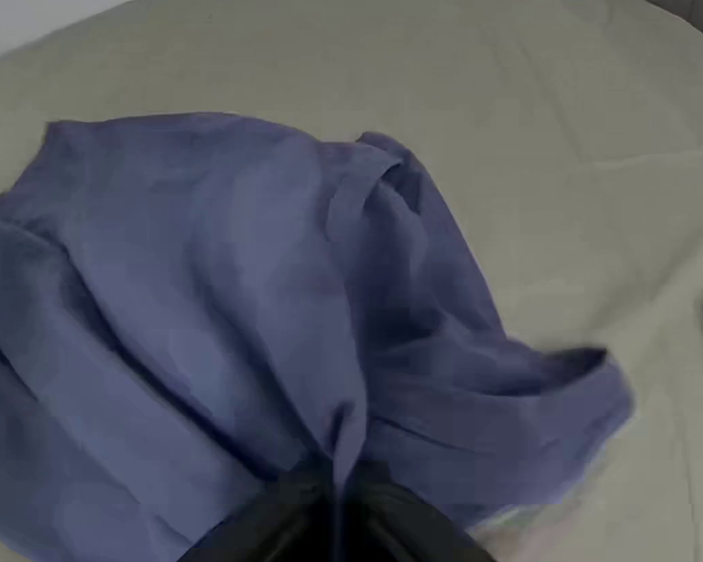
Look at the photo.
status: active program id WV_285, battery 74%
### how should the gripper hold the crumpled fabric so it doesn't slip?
pinch a fold firmly

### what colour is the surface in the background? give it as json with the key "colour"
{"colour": "beige"}

### From the camera's point of view, is pixel (380, 54) or pixel (583, 326) farther away? Reply in plain English.
Pixel (380, 54), I'd say.

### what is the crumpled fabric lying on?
it's lying on a pale, slightly wrinkled sheet-like surface.

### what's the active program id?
WV_285

### Estimate, in the real 3D scene, the distance from pixel (617, 224) to the shirt seen at (186, 299). Reply in plain English.
Close to 27.1 cm.

### How far away from the viewer does the shirt seen at (186, 299) sit? Reply in plain English.
Close to 17.7 cm.

